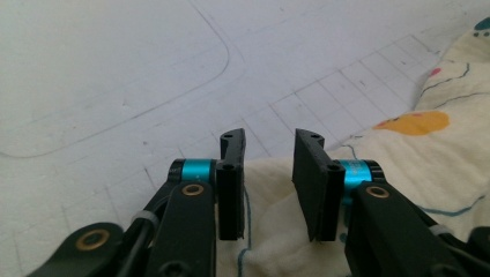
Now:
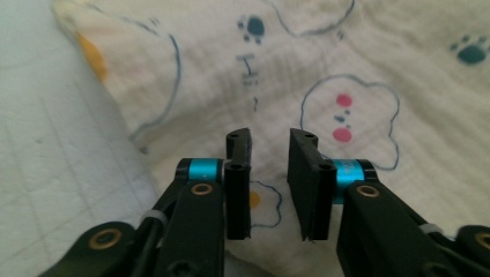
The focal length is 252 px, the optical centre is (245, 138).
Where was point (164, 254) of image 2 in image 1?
on the gripper
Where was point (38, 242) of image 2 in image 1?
out of view
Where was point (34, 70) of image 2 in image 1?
[55, 164]
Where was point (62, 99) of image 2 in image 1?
[89, 210]
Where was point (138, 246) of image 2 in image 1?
on the gripper
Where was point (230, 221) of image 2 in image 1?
on the gripper
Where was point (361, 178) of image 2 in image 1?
on the gripper
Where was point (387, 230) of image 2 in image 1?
on the gripper
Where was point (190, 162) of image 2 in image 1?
on the gripper
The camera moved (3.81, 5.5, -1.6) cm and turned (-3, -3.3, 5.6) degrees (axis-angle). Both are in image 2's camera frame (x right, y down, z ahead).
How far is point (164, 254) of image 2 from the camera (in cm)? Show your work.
Same point in image 1: it moves with the camera, so can't triangulate
Depth ≈ 5.0 cm
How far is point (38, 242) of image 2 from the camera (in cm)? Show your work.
Same point in image 1: out of view, so can't triangulate
Depth ≈ 10.4 cm
